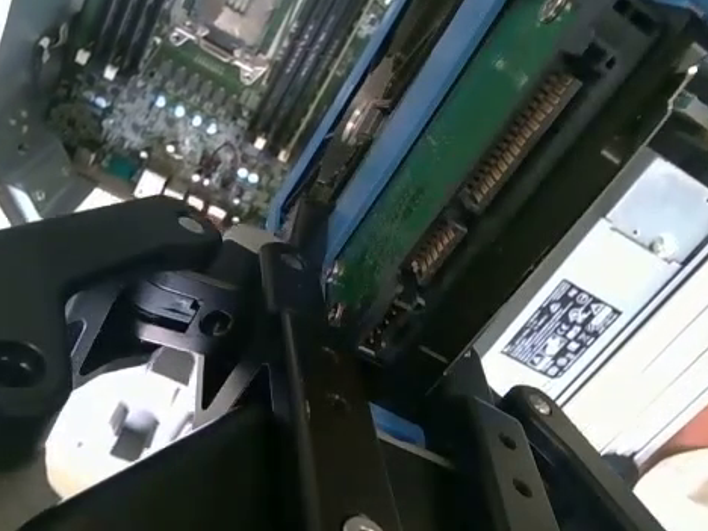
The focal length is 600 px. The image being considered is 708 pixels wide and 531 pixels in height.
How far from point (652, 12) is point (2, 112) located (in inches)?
15.03

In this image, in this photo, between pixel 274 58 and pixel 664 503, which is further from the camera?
pixel 664 503

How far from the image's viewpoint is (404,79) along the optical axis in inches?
5.75

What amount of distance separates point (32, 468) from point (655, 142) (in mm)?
439

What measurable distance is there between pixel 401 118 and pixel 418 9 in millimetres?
42

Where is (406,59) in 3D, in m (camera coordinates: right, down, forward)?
(0.013, -0.051, 0.151)

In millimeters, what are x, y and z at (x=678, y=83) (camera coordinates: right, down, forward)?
(49, -28, 92)

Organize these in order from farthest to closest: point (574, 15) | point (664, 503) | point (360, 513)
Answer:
point (664, 503)
point (574, 15)
point (360, 513)

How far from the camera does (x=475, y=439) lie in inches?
3.84

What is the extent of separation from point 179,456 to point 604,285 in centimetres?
34.9

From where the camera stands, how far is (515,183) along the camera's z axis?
0.102 m

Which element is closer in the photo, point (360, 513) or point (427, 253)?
point (360, 513)

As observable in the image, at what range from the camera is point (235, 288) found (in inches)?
4.31

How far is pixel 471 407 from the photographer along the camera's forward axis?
0.105 meters

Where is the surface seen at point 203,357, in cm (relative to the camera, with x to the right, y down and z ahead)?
(-2.8, 1.7, 11.0)

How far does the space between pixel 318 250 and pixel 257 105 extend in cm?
34.5

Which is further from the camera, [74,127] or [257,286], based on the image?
[74,127]

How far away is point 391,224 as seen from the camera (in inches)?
4.74

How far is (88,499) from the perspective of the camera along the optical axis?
6.2cm

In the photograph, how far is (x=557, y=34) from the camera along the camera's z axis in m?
0.097

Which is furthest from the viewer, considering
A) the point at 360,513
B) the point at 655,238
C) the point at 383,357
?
the point at 655,238

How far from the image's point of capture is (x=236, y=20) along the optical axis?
0.427 meters

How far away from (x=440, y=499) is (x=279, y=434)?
0.028 metres
